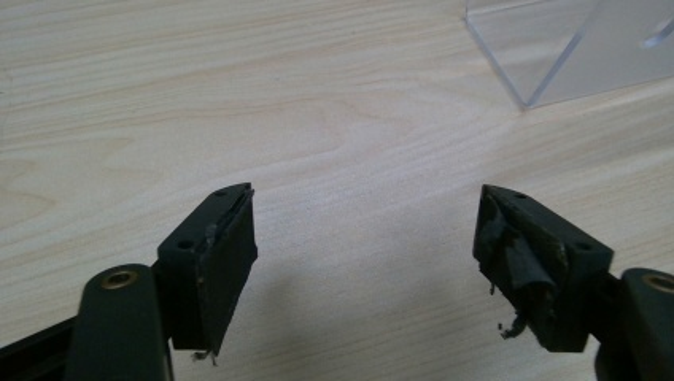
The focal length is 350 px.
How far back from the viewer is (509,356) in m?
0.110

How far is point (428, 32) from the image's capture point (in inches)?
7.25

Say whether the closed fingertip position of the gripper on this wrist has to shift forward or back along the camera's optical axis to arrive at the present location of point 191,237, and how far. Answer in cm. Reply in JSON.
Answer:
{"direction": "back", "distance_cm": 4.5}

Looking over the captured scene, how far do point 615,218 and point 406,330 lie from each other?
92 millimetres

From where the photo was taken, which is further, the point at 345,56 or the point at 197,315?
the point at 345,56

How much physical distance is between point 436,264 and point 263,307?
0.210ft

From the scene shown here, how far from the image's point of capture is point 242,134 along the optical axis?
155 mm

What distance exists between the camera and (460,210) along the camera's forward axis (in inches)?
5.28

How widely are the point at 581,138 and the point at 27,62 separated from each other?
27.3 cm

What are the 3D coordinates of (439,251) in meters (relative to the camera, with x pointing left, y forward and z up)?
(-0.038, 0.128, -0.023)

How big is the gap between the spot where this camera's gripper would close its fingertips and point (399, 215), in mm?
25

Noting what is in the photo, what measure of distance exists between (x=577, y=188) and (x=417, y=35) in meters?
0.108

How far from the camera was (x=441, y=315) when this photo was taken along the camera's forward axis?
0.387ft

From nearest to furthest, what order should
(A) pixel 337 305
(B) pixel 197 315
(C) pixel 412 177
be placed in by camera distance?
(B) pixel 197 315 → (A) pixel 337 305 → (C) pixel 412 177

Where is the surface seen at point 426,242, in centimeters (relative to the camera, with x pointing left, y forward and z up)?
(-3.4, 12.9, -1.9)

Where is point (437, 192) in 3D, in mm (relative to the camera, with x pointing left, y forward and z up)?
(-40, 138, -1)

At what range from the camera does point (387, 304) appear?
120mm

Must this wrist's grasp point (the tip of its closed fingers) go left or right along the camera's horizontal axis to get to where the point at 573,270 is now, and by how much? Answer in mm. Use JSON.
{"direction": "right", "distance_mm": 37}

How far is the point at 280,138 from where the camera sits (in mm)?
153

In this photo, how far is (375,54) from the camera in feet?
0.580

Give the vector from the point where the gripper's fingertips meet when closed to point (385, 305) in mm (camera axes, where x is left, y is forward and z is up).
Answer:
(-7, 7, -33)

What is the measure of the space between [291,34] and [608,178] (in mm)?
163

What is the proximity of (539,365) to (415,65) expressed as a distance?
0.137m

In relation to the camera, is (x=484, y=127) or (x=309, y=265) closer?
(x=309, y=265)

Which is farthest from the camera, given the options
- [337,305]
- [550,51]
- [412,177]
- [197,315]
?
[550,51]

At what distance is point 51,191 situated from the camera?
5.66 inches

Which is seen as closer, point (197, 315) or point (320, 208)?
point (197, 315)
